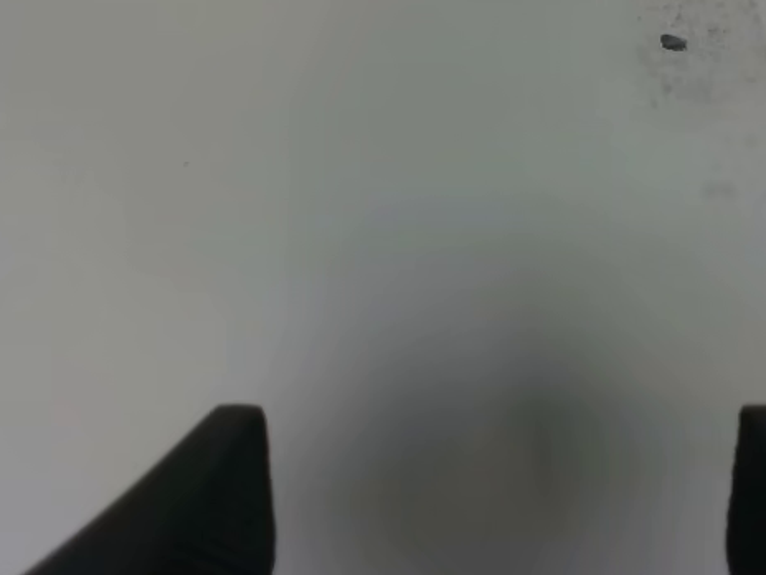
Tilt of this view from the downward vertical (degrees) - 26°
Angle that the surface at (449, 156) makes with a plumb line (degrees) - 90°
